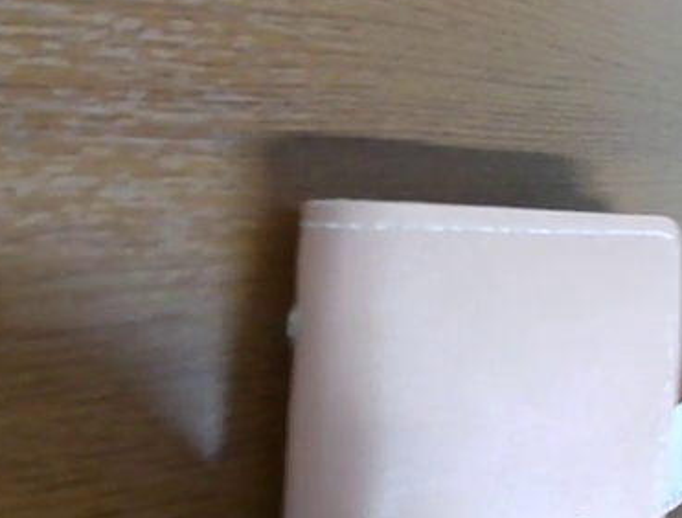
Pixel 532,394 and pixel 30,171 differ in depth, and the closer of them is pixel 30,171.
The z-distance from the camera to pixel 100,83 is 3.4 inches.
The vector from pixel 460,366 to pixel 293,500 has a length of 1.1 inches.
